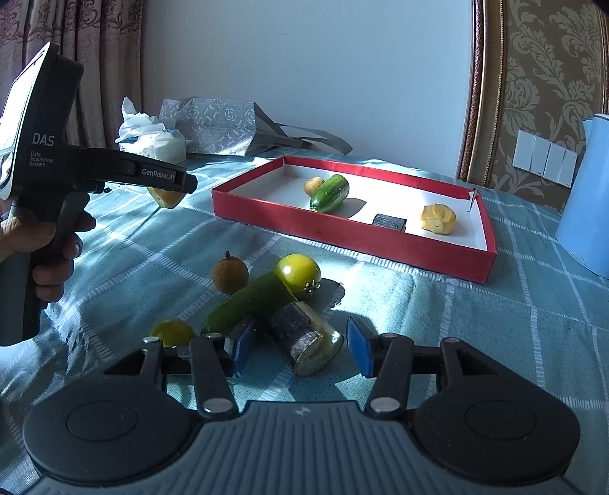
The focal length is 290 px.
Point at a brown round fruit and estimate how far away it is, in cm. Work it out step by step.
Position in the image: (230, 275)
Opposite edges: (218, 289), (242, 260)
Apparent span = sqrt((242 - 218)^2 + (289 - 260)^2) = 38 px
Actual span: about 2.9 cm
Distance = focal length * actual span / apparent span = 290 * 2.9 / 38 = 22.1 cm
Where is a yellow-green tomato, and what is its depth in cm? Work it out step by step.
Position in the image: (298, 271)
Opposite edges: (285, 256), (314, 289)
Apparent span = sqrt((314 - 285)^2 + (289 - 256)^2) = 44 px
Actual span: about 3.4 cm
Distance = focal length * actual span / apparent span = 290 * 3.4 / 44 = 22.4 cm
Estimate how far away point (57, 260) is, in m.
0.144
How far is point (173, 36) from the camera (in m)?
0.800
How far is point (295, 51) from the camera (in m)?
0.676
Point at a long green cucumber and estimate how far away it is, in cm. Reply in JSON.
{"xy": [247, 303], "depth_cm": 17.2}
